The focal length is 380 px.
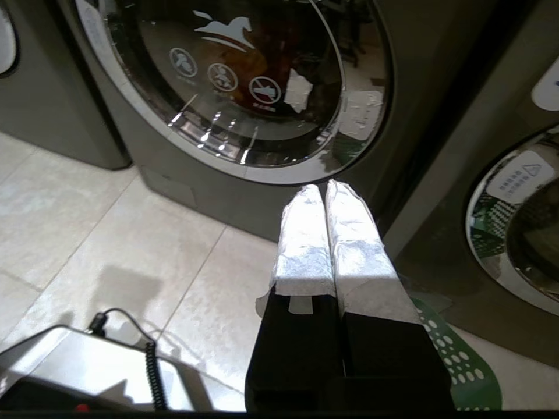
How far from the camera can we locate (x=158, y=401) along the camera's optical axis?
65.6 cm

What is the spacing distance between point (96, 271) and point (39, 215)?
0.266 m

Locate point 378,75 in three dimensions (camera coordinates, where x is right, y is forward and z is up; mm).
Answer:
(136, 507, 183)

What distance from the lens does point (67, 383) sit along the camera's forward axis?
680 mm

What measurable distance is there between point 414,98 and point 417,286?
540 mm

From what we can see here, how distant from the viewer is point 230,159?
2.636 feet

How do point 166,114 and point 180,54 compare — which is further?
point 166,114

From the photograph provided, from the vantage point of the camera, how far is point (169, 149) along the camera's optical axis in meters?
0.897

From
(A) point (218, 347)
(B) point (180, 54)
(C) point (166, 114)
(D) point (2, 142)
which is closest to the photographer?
(B) point (180, 54)

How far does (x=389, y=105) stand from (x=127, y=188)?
35.37 inches

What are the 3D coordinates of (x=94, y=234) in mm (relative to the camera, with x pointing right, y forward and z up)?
(-534, 1096, -73)

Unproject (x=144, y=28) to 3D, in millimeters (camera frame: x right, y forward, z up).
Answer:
(-225, 628, 301)

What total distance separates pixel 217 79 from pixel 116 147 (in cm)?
58.8

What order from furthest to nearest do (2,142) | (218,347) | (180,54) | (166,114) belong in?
(2,142) > (218,347) > (166,114) > (180,54)

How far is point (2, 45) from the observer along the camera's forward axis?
0.822 m

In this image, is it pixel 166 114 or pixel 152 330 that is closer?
pixel 166 114

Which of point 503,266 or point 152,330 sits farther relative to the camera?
point 152,330

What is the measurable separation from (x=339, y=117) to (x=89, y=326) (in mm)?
643

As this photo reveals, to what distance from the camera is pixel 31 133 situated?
3.812 ft

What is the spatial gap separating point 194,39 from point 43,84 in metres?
0.529

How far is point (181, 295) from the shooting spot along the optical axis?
3.348 ft

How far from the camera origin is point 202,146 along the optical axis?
807mm

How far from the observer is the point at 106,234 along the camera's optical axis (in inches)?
43.23
